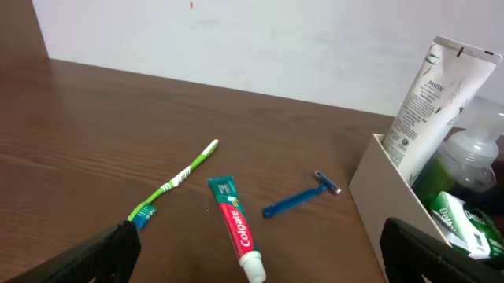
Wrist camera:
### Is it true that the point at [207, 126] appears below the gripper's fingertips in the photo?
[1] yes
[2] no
[2] no

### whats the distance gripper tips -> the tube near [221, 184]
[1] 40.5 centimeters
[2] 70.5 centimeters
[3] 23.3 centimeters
[3] 23.3 centimeters

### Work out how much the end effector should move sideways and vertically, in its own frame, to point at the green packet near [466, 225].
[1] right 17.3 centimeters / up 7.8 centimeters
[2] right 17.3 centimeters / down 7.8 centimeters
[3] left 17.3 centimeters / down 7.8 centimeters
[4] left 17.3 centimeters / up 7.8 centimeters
[2] right 17.3 centimeters / down 7.8 centimeters

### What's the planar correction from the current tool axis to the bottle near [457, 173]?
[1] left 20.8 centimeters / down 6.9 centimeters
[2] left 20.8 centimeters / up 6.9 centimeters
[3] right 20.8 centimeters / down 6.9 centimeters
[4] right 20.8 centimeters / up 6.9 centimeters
[3] right 20.8 centimeters / down 6.9 centimeters

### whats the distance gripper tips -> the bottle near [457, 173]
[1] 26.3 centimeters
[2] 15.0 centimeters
[1] 26.3 centimeters

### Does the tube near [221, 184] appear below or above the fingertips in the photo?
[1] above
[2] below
[1] above

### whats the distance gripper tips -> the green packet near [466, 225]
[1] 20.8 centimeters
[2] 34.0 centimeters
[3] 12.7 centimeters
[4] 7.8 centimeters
[1] 20.8 centimeters

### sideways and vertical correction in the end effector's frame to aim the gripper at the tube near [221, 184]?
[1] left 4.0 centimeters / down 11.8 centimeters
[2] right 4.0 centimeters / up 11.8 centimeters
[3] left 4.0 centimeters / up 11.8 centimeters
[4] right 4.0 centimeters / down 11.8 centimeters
[1] left 4.0 centimeters / down 11.8 centimeters

